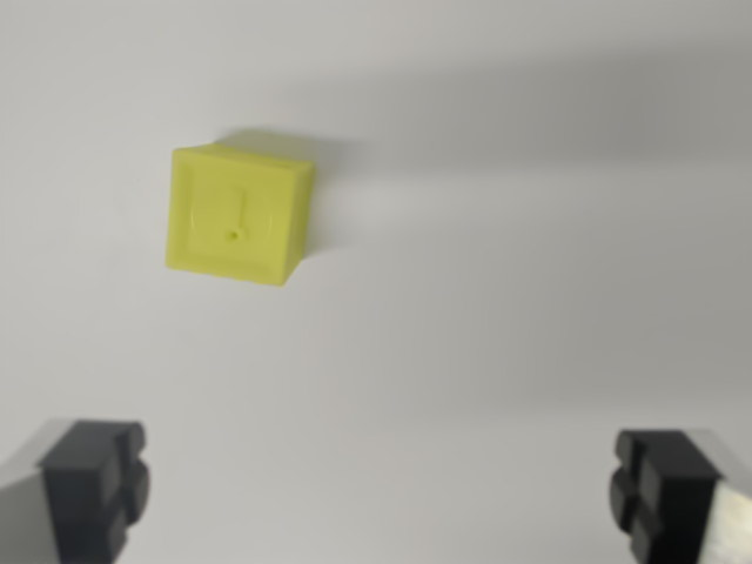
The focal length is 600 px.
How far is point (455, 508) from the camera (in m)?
0.363
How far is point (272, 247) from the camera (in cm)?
27.4
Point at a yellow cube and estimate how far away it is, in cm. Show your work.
Position in the image: (239, 206)
Endpoints: (172, 202), (305, 224)
Size in pixels = √((305 - 172)² + (224 - 202)²) = 135 px
Physical size ≈ 6.4 cm
Depth = focal length × physical size / size in pixels = 600 × 6.4 / 135 = 28.4 cm
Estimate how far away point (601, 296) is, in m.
0.330
